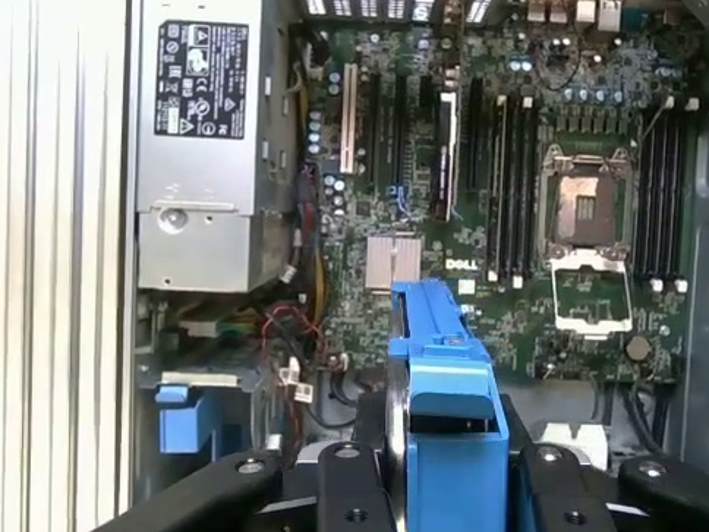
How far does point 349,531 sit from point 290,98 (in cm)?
37.6

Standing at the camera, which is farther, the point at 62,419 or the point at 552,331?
the point at 62,419

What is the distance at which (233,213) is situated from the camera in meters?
0.331

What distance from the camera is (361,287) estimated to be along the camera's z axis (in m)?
0.480

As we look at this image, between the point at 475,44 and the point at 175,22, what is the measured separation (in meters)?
0.245

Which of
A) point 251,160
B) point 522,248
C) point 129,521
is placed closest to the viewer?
point 129,521

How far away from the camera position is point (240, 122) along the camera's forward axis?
327 millimetres

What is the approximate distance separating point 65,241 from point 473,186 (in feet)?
1.142

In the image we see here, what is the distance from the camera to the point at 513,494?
0.395 ft

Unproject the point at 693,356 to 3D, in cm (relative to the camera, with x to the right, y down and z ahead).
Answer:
(28.0, 7.5, 46.1)

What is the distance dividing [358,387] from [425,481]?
0.382 meters

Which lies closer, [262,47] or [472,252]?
[262,47]

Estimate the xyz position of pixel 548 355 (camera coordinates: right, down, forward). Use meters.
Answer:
(0.163, 0.075, 0.479)

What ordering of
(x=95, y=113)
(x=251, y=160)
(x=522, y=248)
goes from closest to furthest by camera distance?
(x=251, y=160) → (x=522, y=248) → (x=95, y=113)

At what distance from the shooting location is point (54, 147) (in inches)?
19.65

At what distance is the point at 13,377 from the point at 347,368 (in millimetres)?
288

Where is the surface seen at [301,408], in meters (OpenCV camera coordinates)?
(-0.041, 0.111, 0.462)

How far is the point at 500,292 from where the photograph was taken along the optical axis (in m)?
0.476

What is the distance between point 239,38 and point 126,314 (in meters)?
0.167

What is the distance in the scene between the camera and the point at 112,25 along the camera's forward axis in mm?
488

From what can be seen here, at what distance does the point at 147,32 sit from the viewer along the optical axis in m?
0.323

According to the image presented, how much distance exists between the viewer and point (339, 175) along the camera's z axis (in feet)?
1.539

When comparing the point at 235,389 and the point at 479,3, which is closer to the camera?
the point at 235,389
